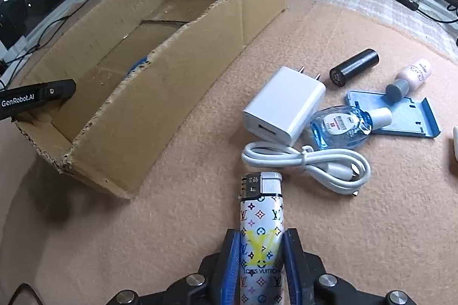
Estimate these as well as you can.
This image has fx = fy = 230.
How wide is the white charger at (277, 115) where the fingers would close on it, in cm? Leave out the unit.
3.4
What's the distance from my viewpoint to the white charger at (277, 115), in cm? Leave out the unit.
13.0
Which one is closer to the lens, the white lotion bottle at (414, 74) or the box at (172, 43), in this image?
box
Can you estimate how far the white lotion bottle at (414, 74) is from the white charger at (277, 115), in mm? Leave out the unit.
126
